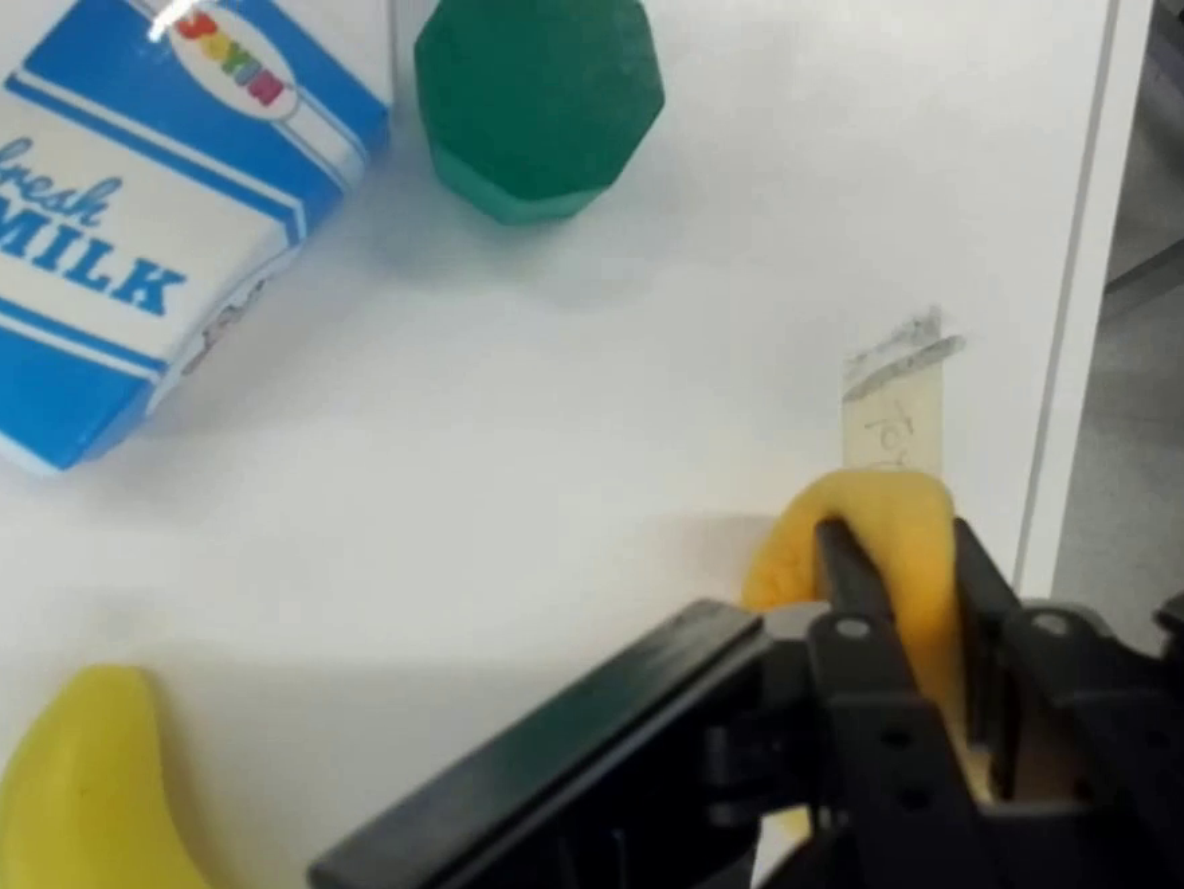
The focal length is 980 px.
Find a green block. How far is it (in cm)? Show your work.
Position in the image: (537, 101)
Opposite edges: (419, 112), (659, 112)
Apparent size = 659 - 419 = 240 px
Actual size ~ 3.9 cm
Distance from the camera = focal length * actual size / apparent size = 980 * 3.9 / 240 = 15.9 cm
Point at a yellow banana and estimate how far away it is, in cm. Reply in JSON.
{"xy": [108, 833], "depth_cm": 17.8}
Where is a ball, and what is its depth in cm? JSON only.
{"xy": [898, 501], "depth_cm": 16.3}
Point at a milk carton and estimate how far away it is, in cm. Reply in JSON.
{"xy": [100, 227], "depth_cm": 14.3}
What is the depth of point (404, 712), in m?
0.216
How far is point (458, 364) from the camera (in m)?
0.207
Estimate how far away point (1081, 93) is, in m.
0.236
